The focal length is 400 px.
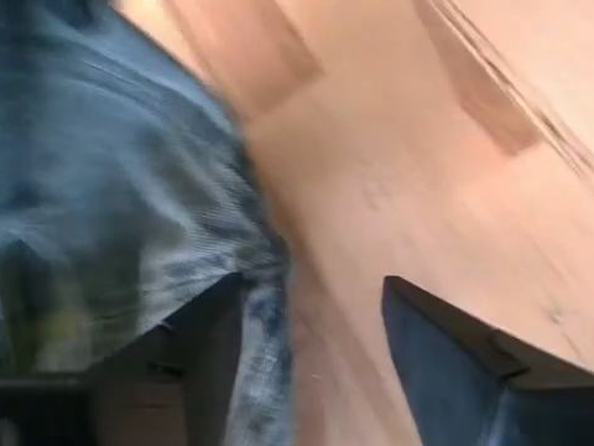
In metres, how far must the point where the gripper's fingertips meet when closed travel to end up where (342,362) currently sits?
0.029

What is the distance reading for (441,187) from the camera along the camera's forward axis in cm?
12.7

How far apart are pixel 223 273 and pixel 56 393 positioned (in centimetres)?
10.6

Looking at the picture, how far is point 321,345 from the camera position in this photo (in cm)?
12.8

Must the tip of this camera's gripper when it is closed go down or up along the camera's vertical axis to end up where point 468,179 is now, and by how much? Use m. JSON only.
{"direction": "up", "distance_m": 0.033}

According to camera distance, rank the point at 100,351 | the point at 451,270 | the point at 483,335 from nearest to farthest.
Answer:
1. the point at 483,335
2. the point at 451,270
3. the point at 100,351

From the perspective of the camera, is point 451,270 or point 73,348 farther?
point 73,348

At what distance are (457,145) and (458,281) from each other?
43 mm

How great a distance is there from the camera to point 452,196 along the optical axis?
125 millimetres

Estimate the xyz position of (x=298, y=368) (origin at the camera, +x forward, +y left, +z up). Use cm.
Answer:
(12.8, -0.1, -4.7)

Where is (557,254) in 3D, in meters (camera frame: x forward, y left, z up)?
(0.113, -0.073, -0.009)

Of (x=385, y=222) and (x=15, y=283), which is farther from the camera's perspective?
(x=15, y=283)

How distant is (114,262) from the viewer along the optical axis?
15.3 centimetres

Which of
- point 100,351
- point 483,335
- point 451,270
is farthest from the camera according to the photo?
point 100,351

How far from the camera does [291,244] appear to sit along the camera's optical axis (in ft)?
0.454

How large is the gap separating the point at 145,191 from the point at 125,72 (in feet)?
0.167

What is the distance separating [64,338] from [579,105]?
0.629 feet

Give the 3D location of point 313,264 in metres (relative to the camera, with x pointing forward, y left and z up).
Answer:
(0.135, -0.006, -0.014)

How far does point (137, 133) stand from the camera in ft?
0.513

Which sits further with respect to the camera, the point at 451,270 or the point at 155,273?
the point at 155,273

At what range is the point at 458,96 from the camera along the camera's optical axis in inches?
5.16

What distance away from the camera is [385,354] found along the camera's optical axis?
121 millimetres

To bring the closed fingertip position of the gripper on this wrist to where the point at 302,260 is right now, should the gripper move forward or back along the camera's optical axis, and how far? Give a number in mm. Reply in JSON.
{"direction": "forward", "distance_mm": 27}

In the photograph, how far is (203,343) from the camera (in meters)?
0.067

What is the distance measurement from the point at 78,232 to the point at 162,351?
0.382ft

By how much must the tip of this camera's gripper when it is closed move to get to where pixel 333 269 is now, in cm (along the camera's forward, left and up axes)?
(2.2, -0.5, 0.5)

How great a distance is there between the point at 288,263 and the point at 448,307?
5.8 centimetres
